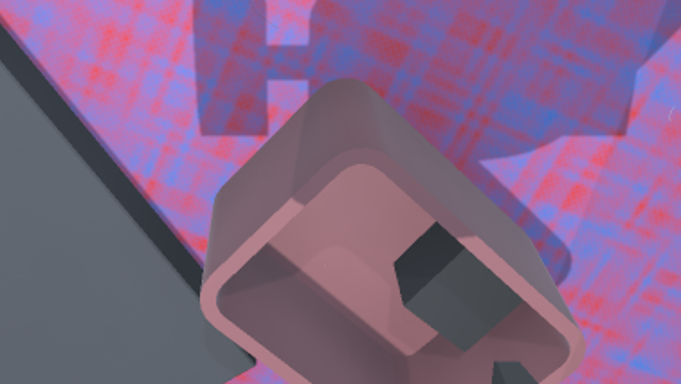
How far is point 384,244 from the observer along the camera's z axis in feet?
1.11

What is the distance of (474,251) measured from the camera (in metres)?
0.27

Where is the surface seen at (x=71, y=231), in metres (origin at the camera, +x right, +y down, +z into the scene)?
(-0.095, 0.014, 0.307)

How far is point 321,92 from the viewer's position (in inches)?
12.16

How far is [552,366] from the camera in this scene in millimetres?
294

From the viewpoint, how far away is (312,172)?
10.22 inches

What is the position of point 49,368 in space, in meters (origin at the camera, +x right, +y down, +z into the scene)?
(-0.111, 0.068, 0.331)

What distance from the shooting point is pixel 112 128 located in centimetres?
31.5

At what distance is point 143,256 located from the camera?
31.3cm

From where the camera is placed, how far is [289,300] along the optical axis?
32.2 centimetres
